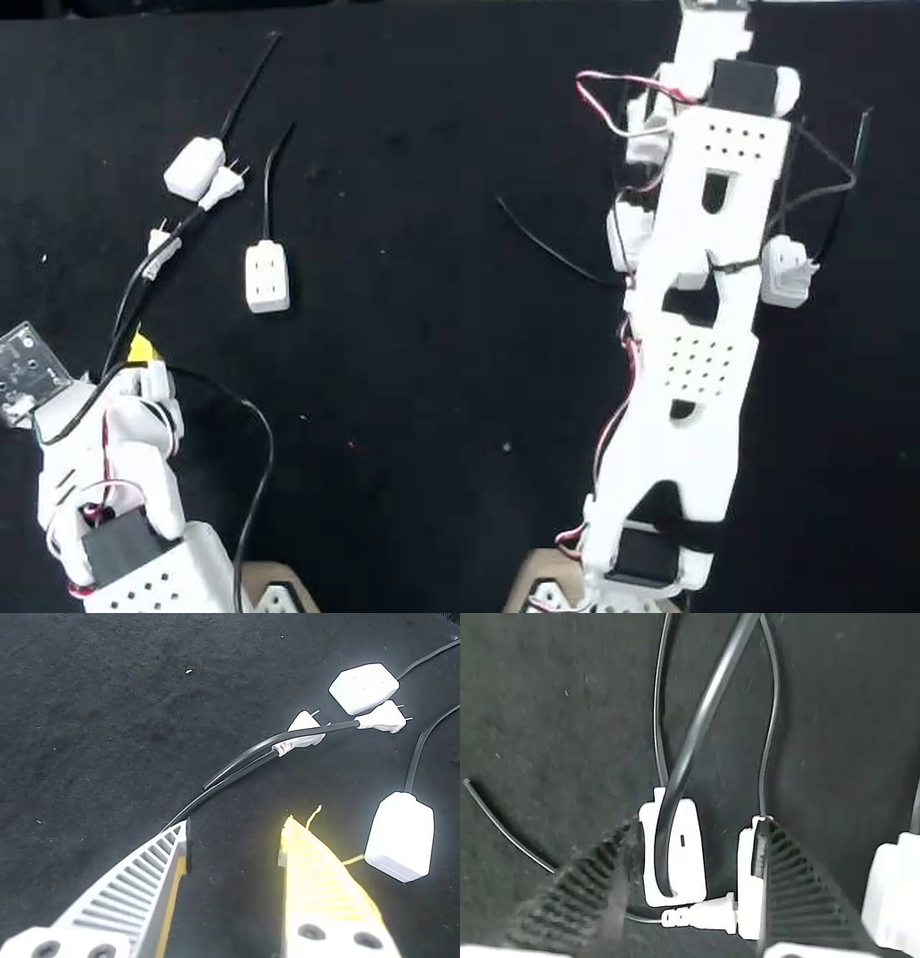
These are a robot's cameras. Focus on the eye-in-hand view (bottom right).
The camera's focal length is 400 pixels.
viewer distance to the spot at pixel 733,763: 7.8 in
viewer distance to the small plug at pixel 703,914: 8.0 in
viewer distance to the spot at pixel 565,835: 8.0 in
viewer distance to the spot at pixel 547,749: 7.7 in
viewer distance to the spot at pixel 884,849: 8.1 in
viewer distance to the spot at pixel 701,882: 7.8 in
